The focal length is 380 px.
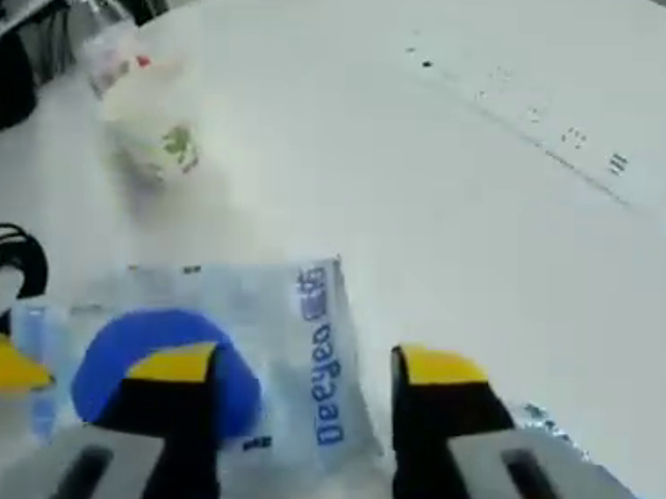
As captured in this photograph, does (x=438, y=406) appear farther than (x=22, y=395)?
No

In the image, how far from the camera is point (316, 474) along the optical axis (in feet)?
0.51

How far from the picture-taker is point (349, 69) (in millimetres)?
335

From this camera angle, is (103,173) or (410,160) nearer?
(410,160)

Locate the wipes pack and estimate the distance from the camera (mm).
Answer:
(315,349), 182 mm

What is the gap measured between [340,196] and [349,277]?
61 mm

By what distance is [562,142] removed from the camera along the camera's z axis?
9.72 inches

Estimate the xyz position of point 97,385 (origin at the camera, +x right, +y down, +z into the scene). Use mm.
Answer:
(-112, 73, 152)

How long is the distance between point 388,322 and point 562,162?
6.93 inches

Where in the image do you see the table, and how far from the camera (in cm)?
(575, 52), 31.4 cm

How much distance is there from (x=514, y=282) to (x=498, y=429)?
0.14m

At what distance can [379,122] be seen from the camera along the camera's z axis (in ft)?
0.93

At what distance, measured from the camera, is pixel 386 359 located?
18.5 cm

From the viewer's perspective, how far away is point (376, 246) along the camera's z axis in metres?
0.22

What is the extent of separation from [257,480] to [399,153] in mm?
227

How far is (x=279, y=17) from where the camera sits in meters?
0.44

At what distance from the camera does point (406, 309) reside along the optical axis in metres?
0.20

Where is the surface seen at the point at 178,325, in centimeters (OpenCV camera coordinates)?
(-7.1, 3.8, 16.5)

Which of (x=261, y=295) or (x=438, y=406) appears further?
(x=261, y=295)
